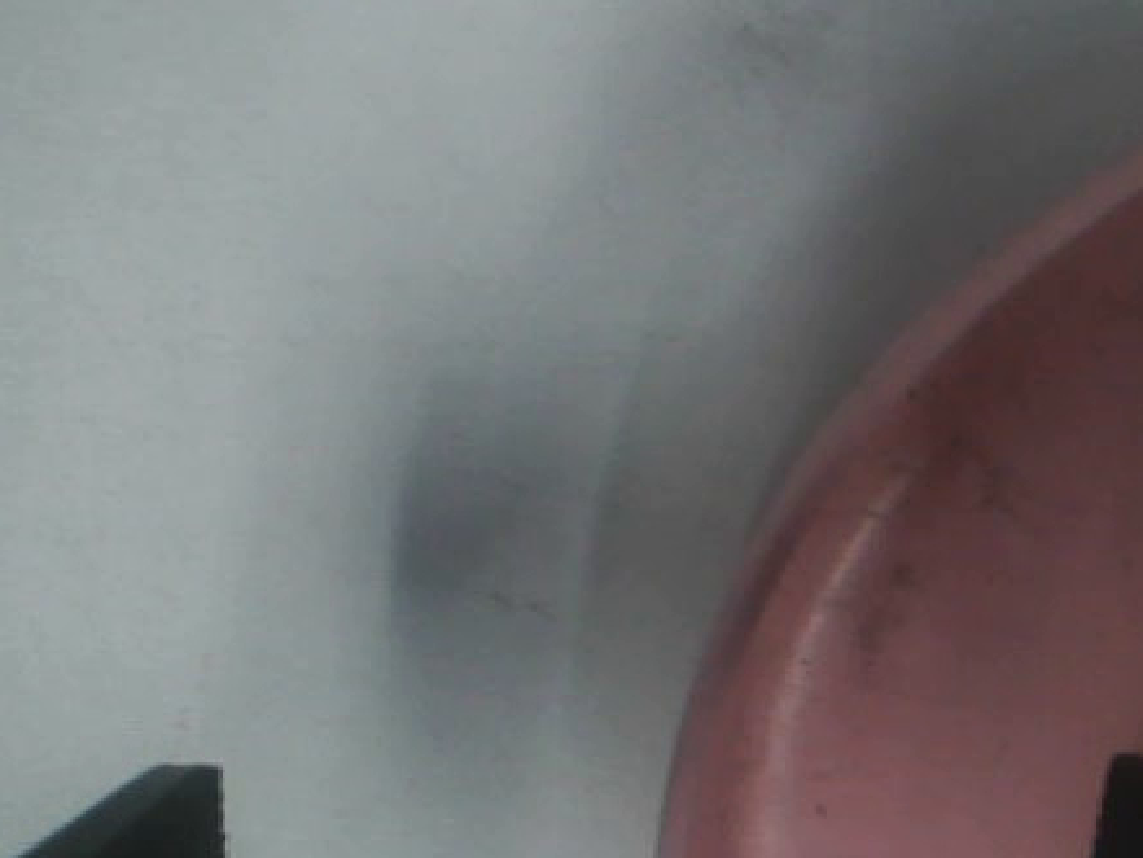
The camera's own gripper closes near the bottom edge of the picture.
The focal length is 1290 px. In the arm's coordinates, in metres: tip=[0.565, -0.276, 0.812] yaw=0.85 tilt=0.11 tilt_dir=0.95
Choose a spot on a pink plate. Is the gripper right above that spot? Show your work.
Pink plate: at (1113, 517)
Going straight down, the gripper lands at: (608, 615)
Offset right in the picture ≈ 0.065 m
Offset up in the picture ≈ 0.013 m
Picture right, in the arm's axes = (cos(yaw), sin(yaw)) = (cos(0.85), sin(0.85)) = (0.660, 0.751)
Picture up, in the arm's axes = (-sin(yaw), cos(yaw)) = (-0.751, 0.660)
Move = offset right × picture right + offset up × picture up = 0.065 × (0.660, 0.751) + 0.013 × (-0.751, 0.660) = (0.033, 0.057) m
New position = tip + move = (0.565, -0.276) + (0.033, 0.057) = (0.598, -0.219) m
Distance to move = √(0.033² + 0.057²) = 0.066 m
Lined up (within 0.02 m)? 0.066 ≥ 0.02, so no
